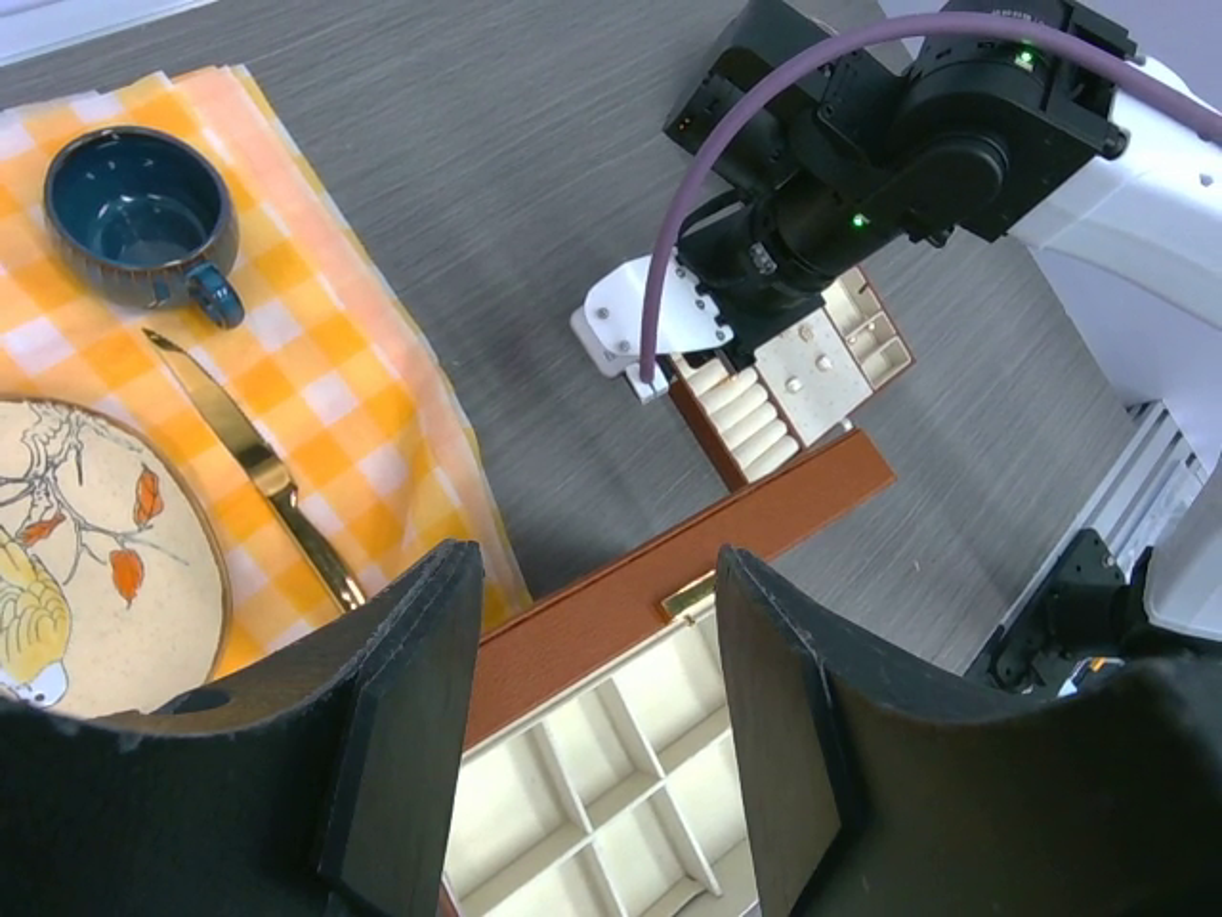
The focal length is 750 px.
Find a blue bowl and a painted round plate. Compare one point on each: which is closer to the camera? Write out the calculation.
Blue bowl: at (142, 224), depth ≈ 41.3 cm
Painted round plate: at (111, 572), depth ≈ 37.5 cm
Depths: 37.5 < 41.3
Closer to the camera: painted round plate
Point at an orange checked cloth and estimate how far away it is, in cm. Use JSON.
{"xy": [329, 363], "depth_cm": 44.3}
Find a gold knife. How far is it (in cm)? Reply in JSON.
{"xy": [231, 425], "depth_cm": 41.6}
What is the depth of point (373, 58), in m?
0.495
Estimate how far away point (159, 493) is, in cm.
38.5
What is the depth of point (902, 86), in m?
0.314
